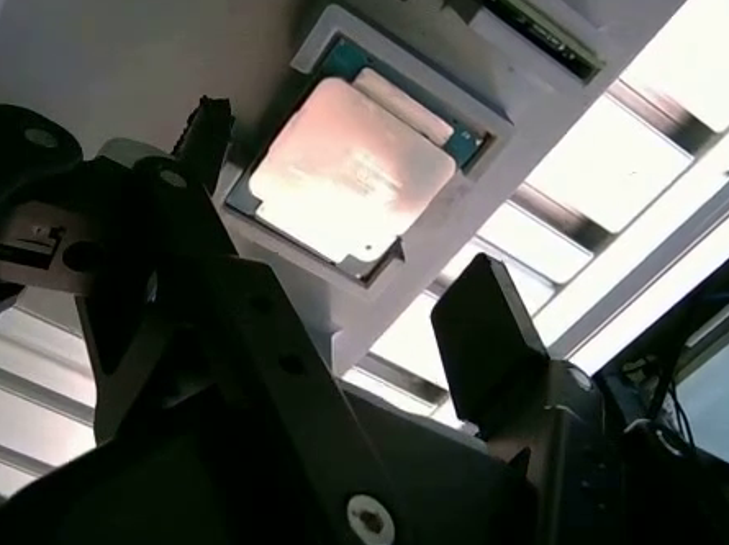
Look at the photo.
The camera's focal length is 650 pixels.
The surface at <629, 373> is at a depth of 1343 mm.
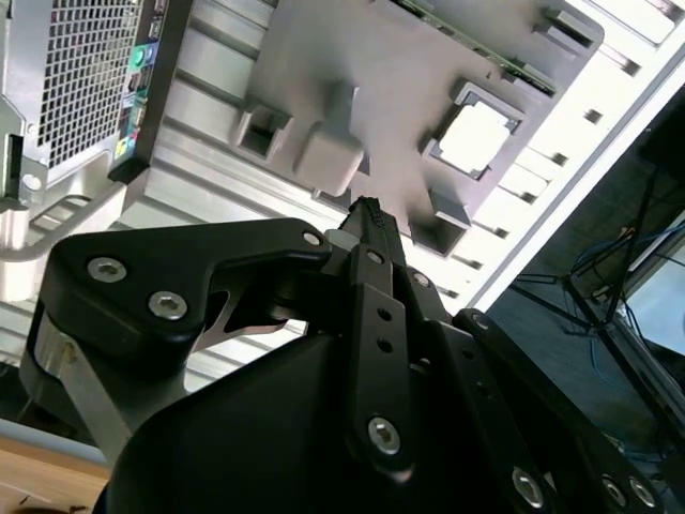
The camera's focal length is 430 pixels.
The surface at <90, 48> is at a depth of 222 mm.
